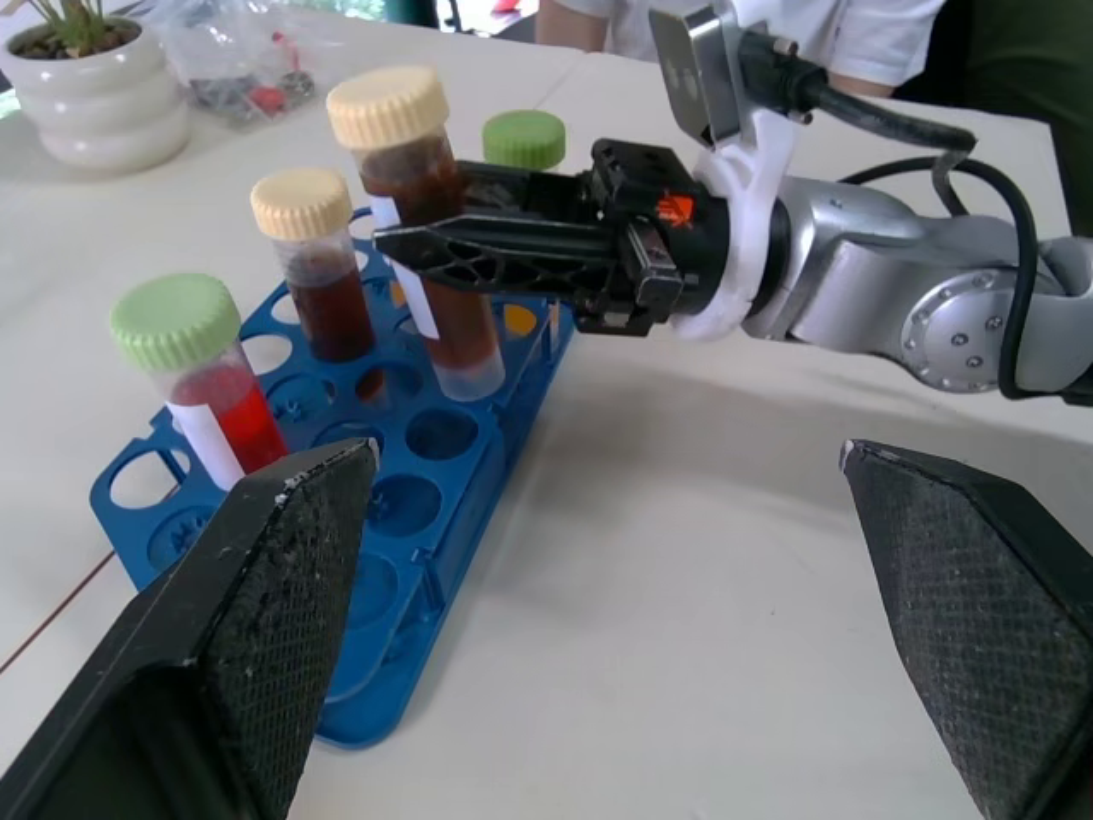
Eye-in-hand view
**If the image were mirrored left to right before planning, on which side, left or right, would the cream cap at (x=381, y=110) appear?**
Right

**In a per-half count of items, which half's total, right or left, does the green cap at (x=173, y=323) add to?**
Left

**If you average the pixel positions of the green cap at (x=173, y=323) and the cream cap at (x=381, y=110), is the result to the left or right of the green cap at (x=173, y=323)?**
Right

